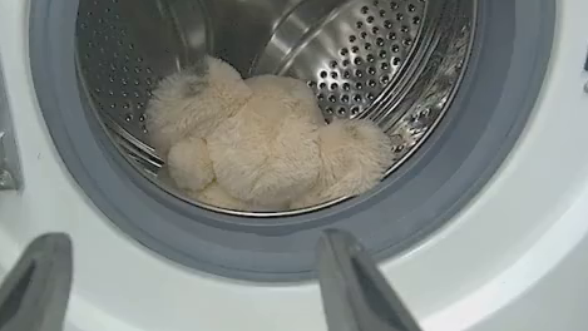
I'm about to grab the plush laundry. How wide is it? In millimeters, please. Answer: 122 mm
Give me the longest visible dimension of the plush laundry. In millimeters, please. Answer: 211 mm
